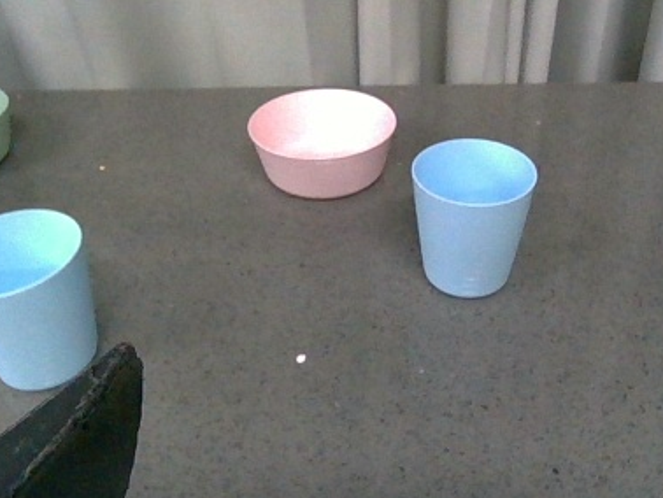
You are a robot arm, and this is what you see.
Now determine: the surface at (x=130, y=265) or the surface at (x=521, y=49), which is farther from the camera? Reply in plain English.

The farther one is the surface at (x=521, y=49).

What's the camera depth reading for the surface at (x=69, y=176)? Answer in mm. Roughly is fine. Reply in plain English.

Around 605mm.

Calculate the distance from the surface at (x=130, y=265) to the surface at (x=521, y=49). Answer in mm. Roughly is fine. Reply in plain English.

Approximately 446mm.

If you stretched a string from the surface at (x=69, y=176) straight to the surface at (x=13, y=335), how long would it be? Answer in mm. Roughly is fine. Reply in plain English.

They're about 253mm apart.

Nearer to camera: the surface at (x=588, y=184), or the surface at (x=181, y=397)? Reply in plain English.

Pretty sure it's the surface at (x=181, y=397).

